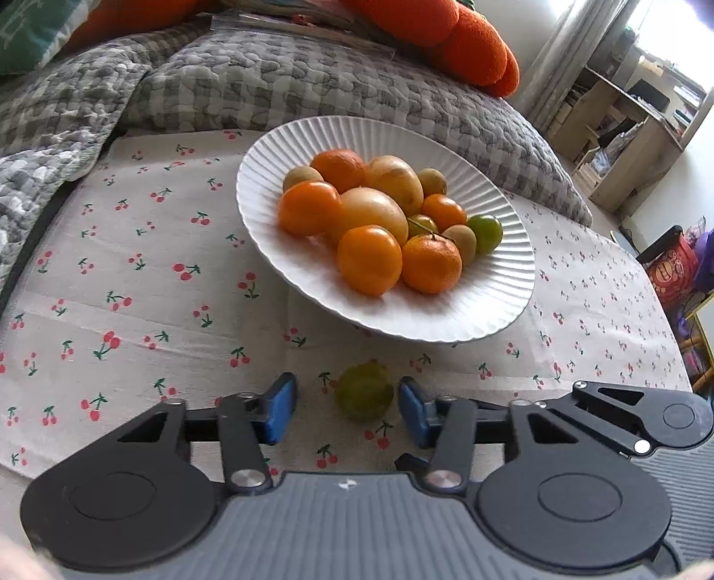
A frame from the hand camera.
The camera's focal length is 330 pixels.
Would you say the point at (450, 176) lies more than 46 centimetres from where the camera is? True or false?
false
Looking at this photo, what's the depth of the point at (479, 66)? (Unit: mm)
About 325 millimetres from the camera.
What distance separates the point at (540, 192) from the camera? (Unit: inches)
The camera is 13.6 inches from the point at (540, 192).
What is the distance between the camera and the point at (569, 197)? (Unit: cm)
Estimated at 35.8 centimetres.
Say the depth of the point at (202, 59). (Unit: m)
Looks like 0.228 metres.
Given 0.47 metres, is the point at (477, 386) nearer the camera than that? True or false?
true
